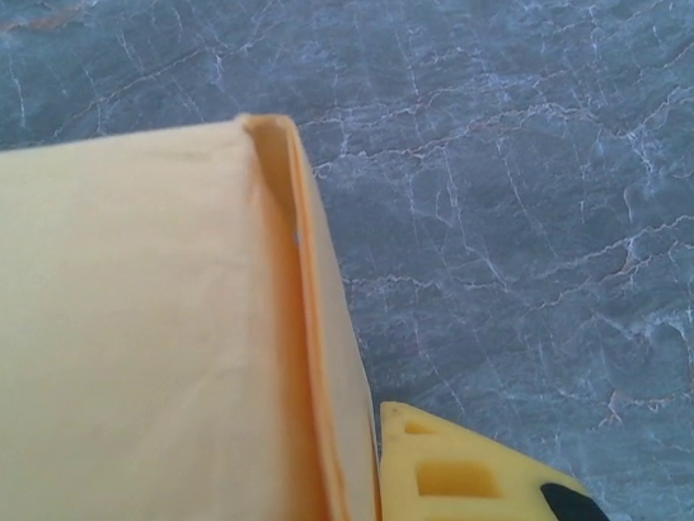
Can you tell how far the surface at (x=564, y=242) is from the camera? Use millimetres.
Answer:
Depth: 183 millimetres.
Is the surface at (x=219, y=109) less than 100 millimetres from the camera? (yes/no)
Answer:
No.
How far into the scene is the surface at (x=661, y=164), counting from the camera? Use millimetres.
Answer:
It's about 188 millimetres away.
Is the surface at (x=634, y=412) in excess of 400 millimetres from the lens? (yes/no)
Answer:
No.
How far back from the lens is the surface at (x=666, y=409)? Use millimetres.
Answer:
Close to 171 millimetres.
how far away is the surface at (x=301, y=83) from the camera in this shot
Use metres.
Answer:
About 0.199 metres from the camera.
